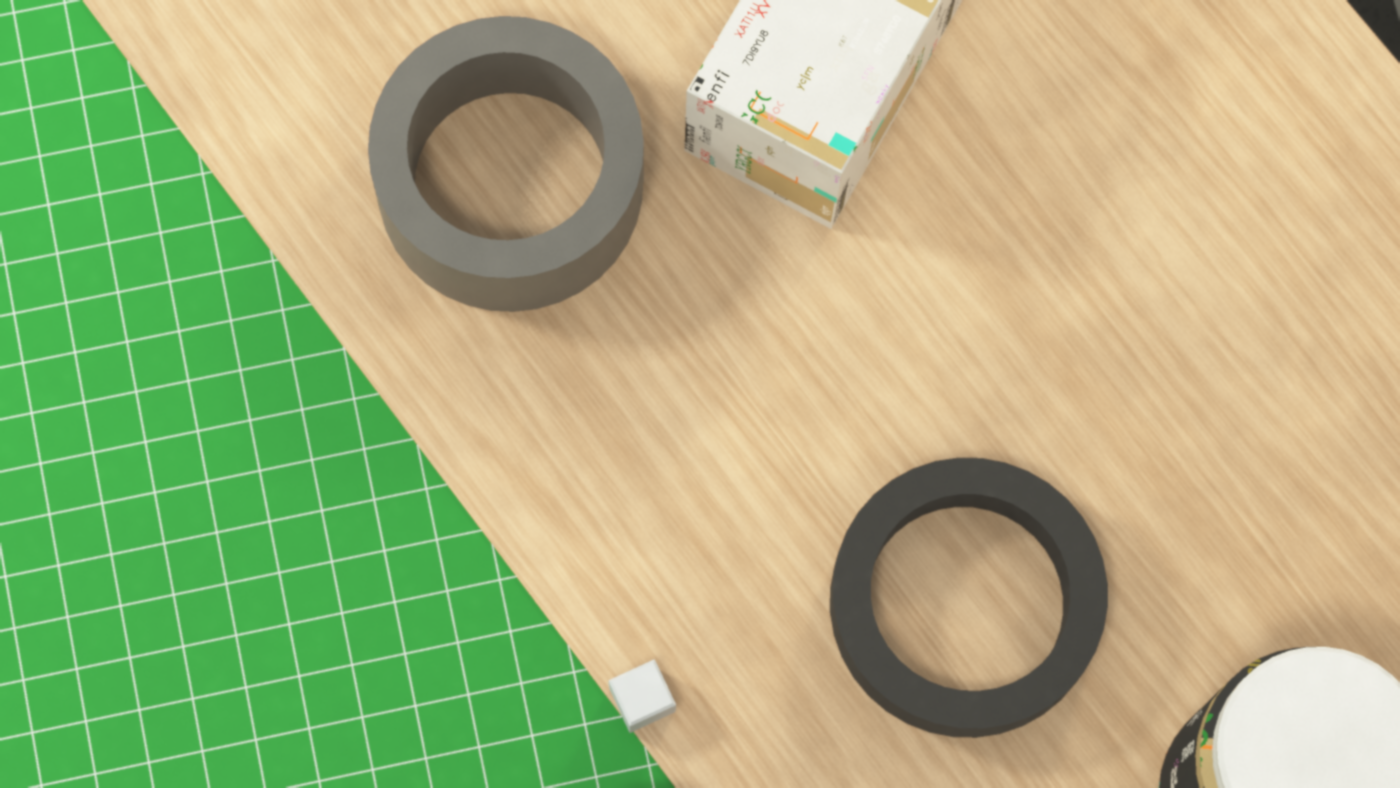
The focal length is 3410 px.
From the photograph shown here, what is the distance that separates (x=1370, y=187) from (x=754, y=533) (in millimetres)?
285

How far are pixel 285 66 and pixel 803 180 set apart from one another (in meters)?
0.218

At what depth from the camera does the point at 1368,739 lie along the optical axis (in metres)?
1.181

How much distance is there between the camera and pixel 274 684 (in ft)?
4.284

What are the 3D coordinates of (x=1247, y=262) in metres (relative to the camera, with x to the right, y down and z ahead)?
(0.217, -0.052, 1.353)

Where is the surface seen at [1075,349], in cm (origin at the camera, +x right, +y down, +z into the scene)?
(14.8, -1.8, 134.3)

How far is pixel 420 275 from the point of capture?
4.394ft

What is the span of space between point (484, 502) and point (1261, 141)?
34.3cm

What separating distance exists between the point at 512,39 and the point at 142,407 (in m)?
0.204

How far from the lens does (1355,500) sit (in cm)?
133.0

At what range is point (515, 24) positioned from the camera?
52.02 inches

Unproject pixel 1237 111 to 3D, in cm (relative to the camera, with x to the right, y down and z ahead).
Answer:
(21.6, -11.3, 136.9)

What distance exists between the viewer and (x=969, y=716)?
128.2 cm

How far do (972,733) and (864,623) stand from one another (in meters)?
0.059

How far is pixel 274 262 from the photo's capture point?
1347 millimetres

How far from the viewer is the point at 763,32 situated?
1.296m

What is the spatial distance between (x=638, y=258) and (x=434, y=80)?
0.109 meters

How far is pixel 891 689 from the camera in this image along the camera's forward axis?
128.4 centimetres
